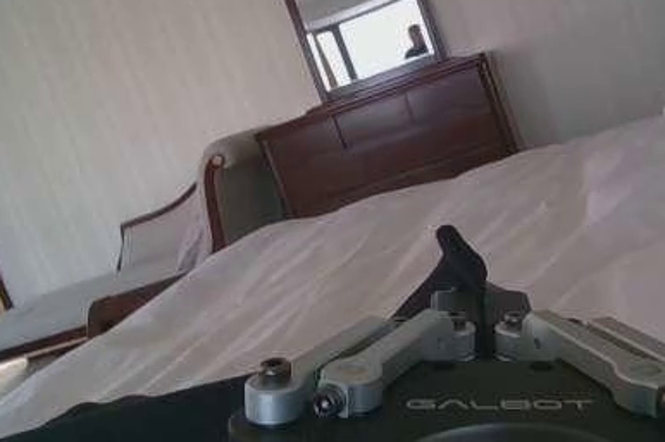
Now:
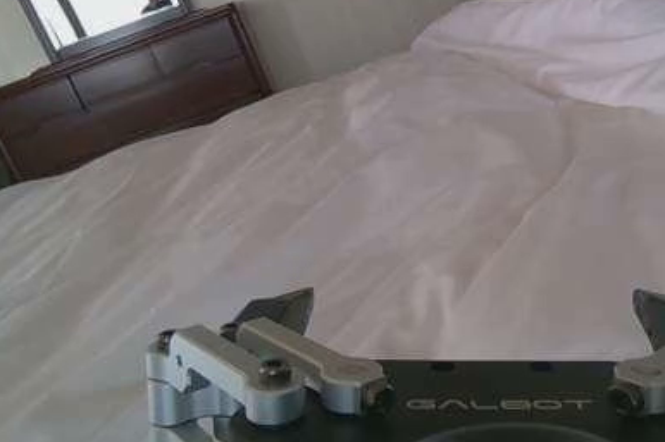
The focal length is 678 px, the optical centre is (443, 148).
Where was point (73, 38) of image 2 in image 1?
[346, 79]
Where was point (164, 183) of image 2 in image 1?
[396, 249]
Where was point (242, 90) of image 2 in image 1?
[487, 137]
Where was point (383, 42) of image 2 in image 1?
[632, 94]
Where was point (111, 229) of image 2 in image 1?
[340, 297]
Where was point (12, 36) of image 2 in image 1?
[294, 79]
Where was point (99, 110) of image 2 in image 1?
[357, 150]
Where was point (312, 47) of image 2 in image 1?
[558, 97]
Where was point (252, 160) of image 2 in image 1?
[481, 238]
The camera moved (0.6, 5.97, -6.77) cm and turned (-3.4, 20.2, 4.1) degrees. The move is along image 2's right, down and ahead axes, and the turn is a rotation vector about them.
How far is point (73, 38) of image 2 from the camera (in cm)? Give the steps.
Same point in image 1: (346, 79)
Lens distortion: small
Without the rotation = (346, 79) rotated by (3.4, -20.2, -4.1) degrees = (68, 44)
Disparity in y = 44 - 38 = 6 px, too small to triangulate
Estimated depth ≈ 319.2 cm
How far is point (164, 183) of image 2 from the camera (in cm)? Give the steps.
Same point in image 1: (396, 249)
Lens distortion: small
Without the rotation = (396, 249) rotated by (3.4, -20.2, -4.1) degrees = (147, 228)
Disparity in y = 228 - 183 = 45 px
Pixels from centre = 228 - 148 = 80 px
Depth = (focal length * move down - pixels from centre * move ahead) / disparity = (678 * 5.97 - 80 * (-6.77)) / 45 = (4047.66 - (-541.6)) / 45 = 4589.26 / 45 = 102.0 cm
